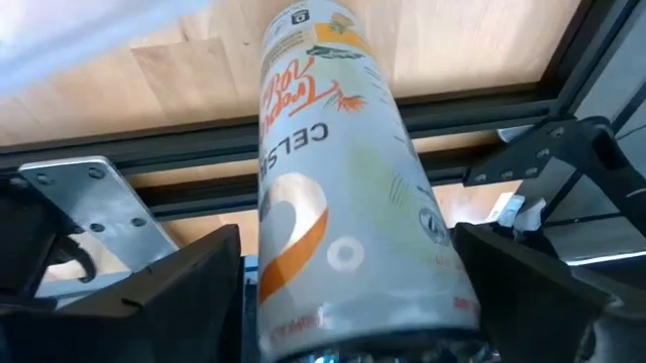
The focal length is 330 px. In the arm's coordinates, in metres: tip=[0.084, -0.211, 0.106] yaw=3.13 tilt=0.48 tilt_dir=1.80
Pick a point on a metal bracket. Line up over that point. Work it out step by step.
Metal bracket: pixel (91, 211)
Going straight down, the gripper lands at: (313, 66)
Error right in the picture ≈ -0.153 m
Error up in the picture ≈ -0.083 m
Picture right, in the arm's axes = (cos(yaw), sin(yaw)) = (cos(3.13), sin(3.13)) = (-1.000, 0.012)
Picture up, in the arm's axes = (-sin(yaw), cos(yaw)) = (-0.012, -1.000)
Move = error right × picture right + error up × picture up = -0.153 × (-1.000, 0.012) + (-0.083) × (-0.012, -1.000) = (0.154, 0.081) m
Goal = tip + move = (0.084, -0.211) + (0.154, 0.081) = (0.238, -0.130) m
Length of the move = √(0.154² + 0.081²) = 0.174 m
Lined up already (within 0.02 m)? 0.174 ≥ 0.02, so no
